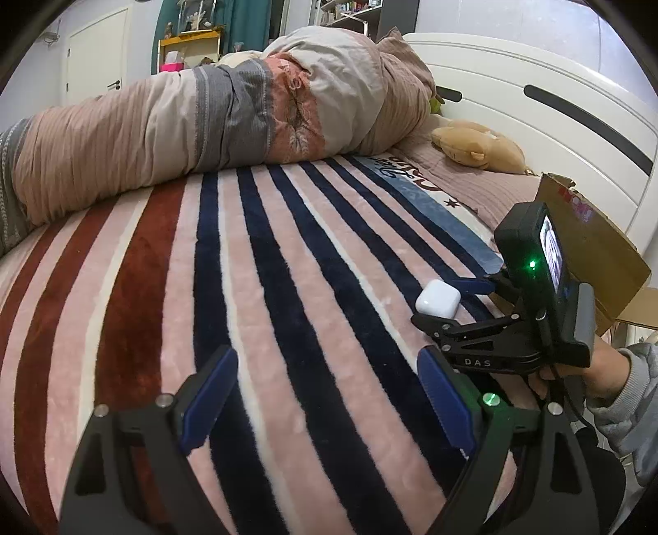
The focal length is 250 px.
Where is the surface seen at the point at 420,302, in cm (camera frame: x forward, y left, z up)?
(24.4, -9.4, -2.4)

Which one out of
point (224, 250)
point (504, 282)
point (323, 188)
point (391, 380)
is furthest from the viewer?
point (323, 188)

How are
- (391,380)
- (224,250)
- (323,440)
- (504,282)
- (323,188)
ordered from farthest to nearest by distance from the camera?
1. (323,188)
2. (224,250)
3. (504,282)
4. (391,380)
5. (323,440)

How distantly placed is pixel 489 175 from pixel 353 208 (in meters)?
0.334

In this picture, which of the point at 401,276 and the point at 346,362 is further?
the point at 401,276

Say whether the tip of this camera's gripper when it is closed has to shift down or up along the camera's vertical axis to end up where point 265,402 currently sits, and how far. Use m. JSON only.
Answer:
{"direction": "down", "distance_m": 0.055}

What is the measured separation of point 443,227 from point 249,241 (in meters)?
0.308

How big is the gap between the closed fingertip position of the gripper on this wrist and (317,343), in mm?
80

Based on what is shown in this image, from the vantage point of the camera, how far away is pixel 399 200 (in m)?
0.443

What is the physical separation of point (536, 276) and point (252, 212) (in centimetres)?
35.1

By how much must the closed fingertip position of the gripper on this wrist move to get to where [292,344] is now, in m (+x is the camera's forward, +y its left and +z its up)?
(0.072, 0.030, -0.020)

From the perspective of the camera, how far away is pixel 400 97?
1.547ft

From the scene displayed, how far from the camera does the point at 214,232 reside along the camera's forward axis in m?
0.307

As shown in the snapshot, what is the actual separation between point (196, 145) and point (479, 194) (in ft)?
1.827

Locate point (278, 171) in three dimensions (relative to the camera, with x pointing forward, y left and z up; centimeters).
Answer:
(48.3, 10.4, 22.1)

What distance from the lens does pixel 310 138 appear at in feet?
1.585

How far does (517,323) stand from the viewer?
15.5 cm

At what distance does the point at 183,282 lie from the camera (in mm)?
234

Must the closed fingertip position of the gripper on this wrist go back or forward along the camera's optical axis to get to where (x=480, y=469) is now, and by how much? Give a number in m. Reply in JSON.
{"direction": "back", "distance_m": 0.089}

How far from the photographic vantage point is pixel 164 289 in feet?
0.731

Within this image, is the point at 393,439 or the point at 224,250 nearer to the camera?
the point at 393,439

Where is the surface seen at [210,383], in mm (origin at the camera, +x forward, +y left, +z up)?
(81, 44, -39)

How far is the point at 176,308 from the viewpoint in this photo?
0.209 m

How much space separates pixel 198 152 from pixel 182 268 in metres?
0.273

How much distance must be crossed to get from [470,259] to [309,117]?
0.413 metres

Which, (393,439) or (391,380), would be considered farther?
(391,380)

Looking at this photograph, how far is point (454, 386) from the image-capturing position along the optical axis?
0.079m
